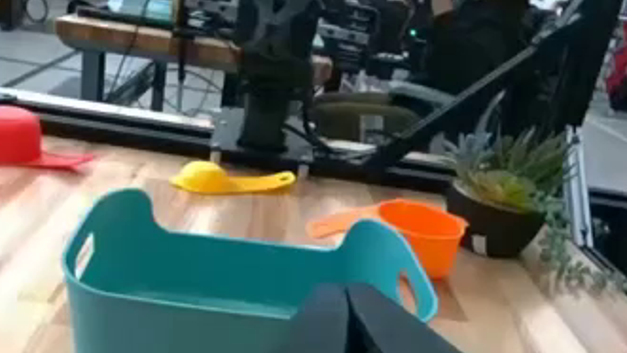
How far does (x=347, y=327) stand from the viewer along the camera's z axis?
84 mm

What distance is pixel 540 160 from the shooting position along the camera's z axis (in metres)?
0.635

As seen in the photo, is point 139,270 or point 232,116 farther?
point 232,116

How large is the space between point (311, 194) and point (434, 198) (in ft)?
0.531

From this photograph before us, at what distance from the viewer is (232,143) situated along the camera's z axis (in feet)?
2.481

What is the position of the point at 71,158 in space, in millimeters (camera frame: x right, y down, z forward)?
(-269, -20, 670)

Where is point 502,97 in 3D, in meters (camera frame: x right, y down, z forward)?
(0.238, -0.099, 0.787)

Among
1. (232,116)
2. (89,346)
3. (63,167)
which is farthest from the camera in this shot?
(232,116)

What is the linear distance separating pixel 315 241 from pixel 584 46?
0.410 m

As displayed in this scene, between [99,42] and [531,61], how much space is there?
1337mm

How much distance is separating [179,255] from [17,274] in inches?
4.81

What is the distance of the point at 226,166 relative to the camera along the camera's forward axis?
2.461 feet

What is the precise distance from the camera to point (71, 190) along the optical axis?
60.1cm

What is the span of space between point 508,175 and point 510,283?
10.8cm

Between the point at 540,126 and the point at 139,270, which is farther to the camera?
the point at 540,126

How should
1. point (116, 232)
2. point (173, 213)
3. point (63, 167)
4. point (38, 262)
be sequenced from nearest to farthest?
point (116, 232) < point (38, 262) < point (173, 213) < point (63, 167)

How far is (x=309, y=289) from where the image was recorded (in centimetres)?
45.2

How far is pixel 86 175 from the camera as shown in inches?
25.44

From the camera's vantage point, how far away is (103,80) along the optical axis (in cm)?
190.6

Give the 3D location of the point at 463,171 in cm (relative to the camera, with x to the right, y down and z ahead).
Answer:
(15.3, -0.4, 63.8)

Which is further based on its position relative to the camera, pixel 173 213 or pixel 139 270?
pixel 173 213

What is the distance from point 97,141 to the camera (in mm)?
747

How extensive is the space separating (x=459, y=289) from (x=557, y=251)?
0.488 ft
